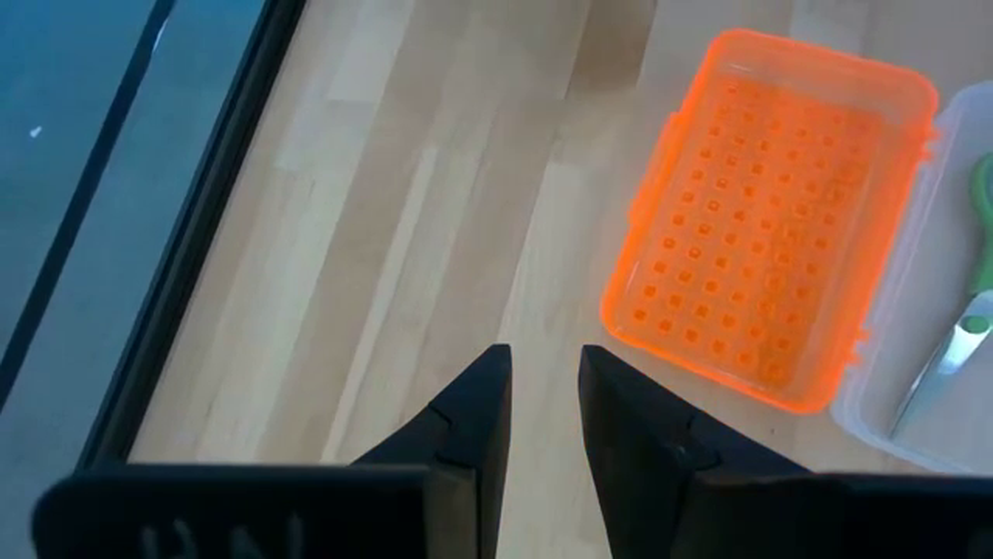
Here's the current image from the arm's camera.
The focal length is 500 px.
### If you ran np.fliplr on the photo, which side would the orange lid appear on, left or right?
left

### Which has fewer pixel columns between it and the image's left edge: the orange lid or the green-handled scissors?
the orange lid

